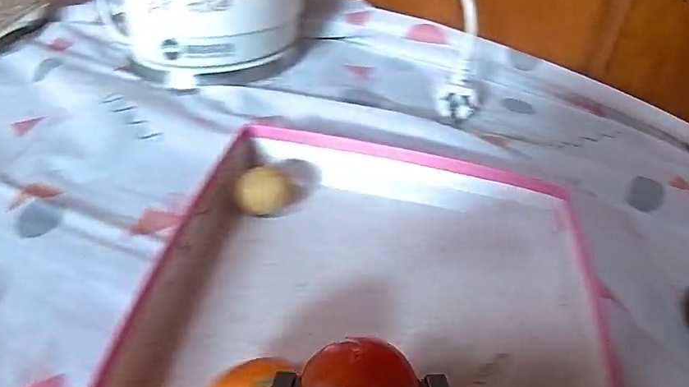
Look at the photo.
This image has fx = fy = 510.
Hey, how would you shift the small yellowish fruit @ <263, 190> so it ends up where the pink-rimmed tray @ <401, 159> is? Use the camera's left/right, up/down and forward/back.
7.1 centimeters to the right, 2.0 centimeters up and 2.7 centimeters forward
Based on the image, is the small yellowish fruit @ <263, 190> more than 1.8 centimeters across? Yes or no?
Yes
